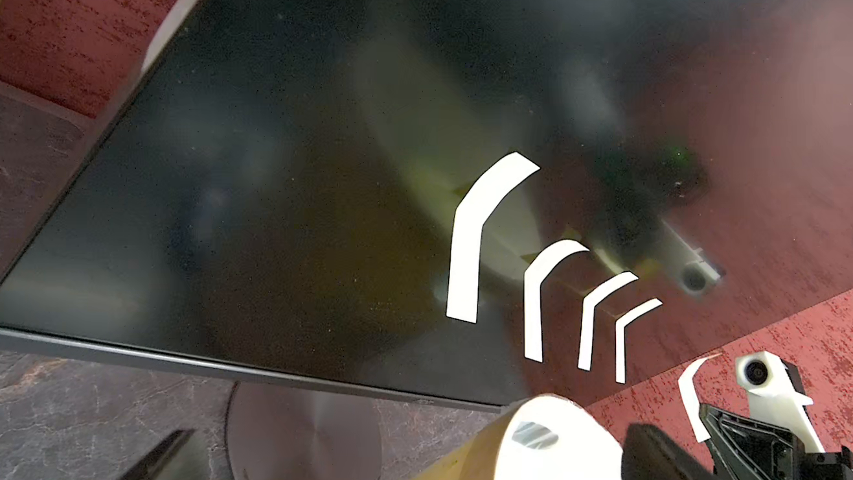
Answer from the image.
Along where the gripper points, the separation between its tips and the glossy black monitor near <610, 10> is 0.083 meters.
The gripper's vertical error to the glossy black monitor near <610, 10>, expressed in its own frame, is 0.076 meters up.
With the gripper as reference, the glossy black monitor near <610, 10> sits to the right.
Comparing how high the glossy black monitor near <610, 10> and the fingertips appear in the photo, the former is higher.
